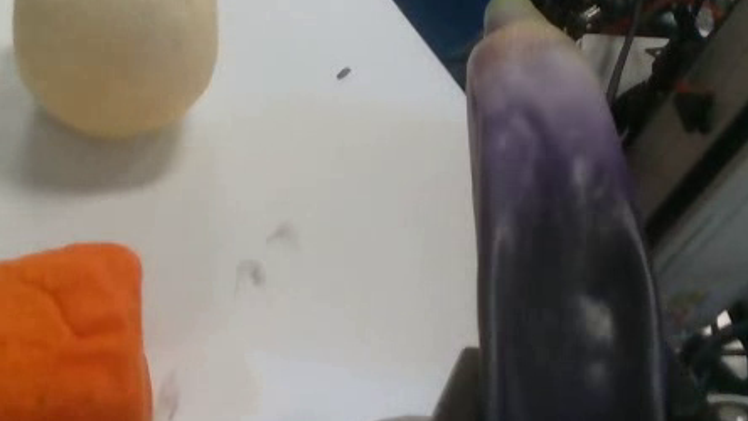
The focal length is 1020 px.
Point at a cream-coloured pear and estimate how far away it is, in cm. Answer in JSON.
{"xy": [115, 0], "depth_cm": 30.5}
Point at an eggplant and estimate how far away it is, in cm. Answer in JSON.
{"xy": [563, 295], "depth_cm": 16.0}
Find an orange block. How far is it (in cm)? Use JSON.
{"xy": [49, 361], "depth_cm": 25.3}
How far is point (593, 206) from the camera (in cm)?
16.7
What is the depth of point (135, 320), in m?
0.265
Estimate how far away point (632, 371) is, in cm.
15.5
